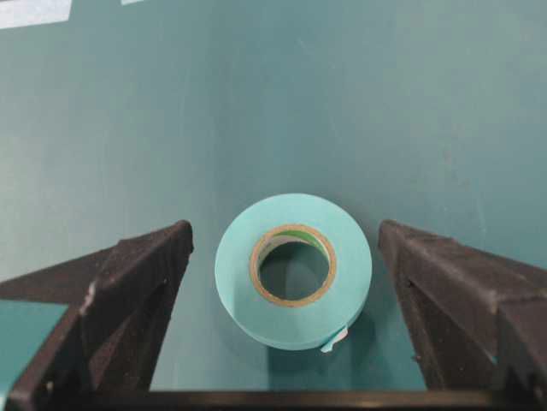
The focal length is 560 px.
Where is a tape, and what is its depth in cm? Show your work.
Pixel: (312, 321)
Endpoints: (215, 260), (369, 282)
Span in pixels = sqrt((369 - 215)^2 + (282 - 260)^2) = 156 px
True span: about 5.2 cm
Depth = focal length * true span / span in pixels = 560 * 5.2 / 156 = 18.7 cm
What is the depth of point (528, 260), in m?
0.191
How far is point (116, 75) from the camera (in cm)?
24.5
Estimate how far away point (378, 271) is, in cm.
19.6
